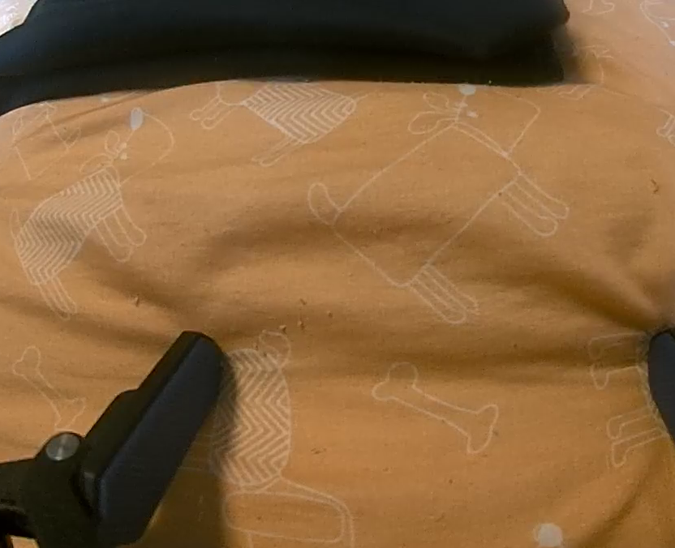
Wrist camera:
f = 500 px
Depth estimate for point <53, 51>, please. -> Roughly 19.0 centimetres from the viewpoint.
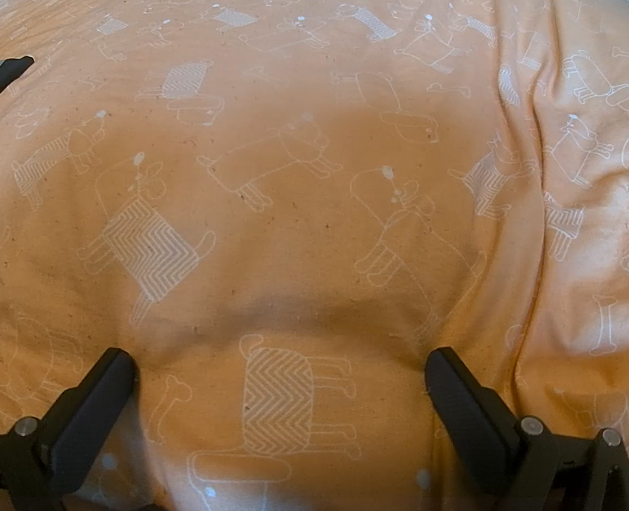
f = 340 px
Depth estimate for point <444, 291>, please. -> Roughly 12.0 centimetres from the viewpoint.
